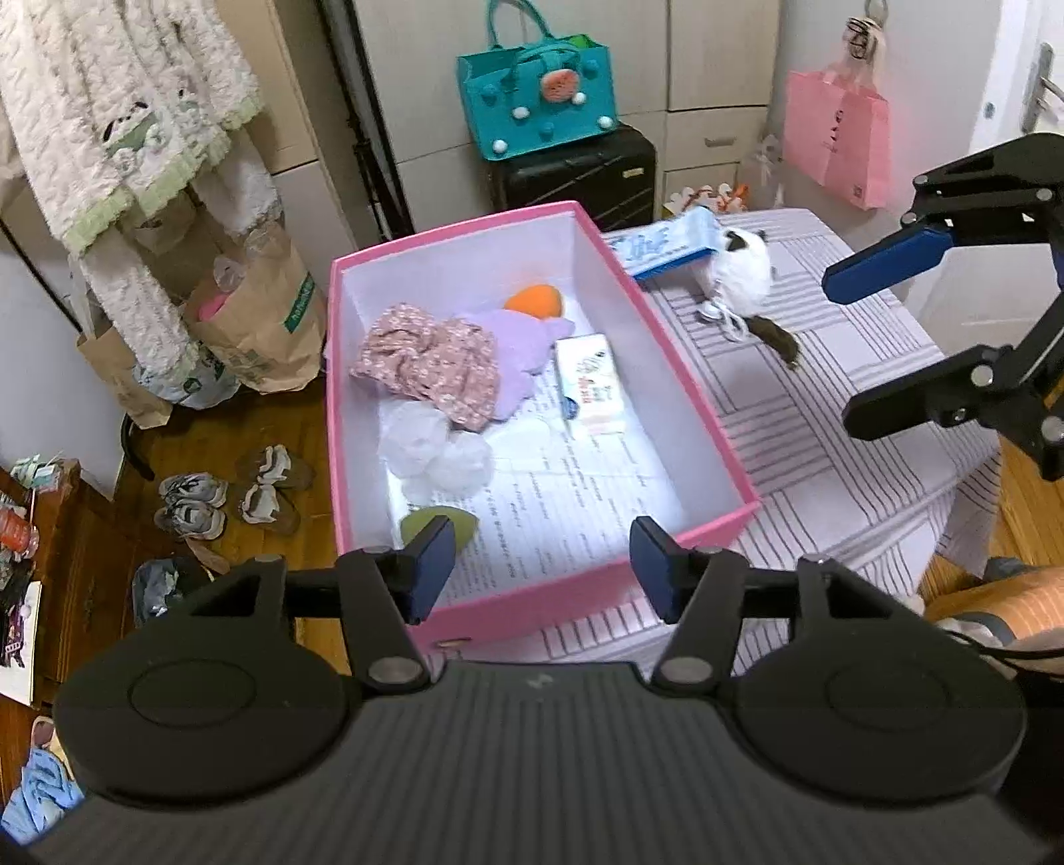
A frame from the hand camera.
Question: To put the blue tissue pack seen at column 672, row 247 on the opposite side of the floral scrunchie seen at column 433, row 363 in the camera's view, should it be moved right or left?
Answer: left

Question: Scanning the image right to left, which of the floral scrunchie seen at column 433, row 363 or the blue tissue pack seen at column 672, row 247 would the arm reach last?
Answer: the floral scrunchie

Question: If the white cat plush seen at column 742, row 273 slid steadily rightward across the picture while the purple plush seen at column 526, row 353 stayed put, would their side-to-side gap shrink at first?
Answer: no

